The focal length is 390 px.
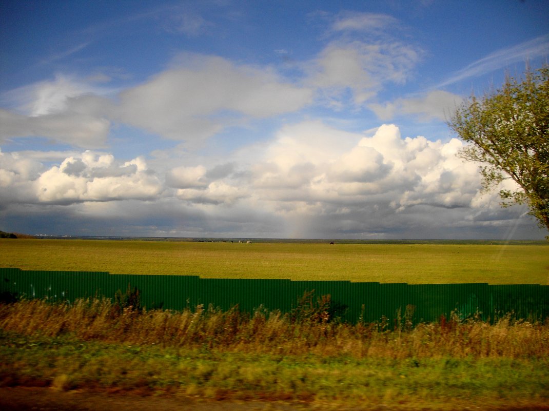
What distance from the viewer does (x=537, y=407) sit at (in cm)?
627

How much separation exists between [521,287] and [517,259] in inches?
2595

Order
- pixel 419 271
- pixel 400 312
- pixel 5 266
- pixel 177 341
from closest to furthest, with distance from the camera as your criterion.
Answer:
pixel 177 341 → pixel 400 312 → pixel 5 266 → pixel 419 271

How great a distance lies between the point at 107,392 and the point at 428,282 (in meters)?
33.2

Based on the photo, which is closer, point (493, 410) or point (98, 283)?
point (493, 410)

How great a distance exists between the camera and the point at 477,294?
16922 mm

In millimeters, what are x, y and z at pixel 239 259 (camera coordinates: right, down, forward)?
(-5532, 8687, 62156)

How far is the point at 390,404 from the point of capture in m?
6.24

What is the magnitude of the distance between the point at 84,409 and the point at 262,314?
8.56m

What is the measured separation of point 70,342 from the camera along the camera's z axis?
9734mm

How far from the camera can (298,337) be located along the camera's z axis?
11539 mm

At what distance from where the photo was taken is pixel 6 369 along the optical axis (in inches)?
278

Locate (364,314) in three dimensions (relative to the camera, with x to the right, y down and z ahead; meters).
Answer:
(3.70, 4.47, 15.98)

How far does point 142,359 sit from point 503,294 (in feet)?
51.3

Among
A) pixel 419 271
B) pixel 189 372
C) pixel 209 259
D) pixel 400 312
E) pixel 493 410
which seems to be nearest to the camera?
pixel 493 410

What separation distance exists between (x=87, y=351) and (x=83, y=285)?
9396mm

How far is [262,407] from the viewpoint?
5.86 meters

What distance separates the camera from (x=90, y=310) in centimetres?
1327

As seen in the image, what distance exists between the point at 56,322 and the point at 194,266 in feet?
114

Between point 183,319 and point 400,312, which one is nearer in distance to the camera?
point 183,319

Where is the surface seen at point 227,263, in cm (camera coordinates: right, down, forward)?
(-630, 776, 5166)

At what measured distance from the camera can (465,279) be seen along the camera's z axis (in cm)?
3959
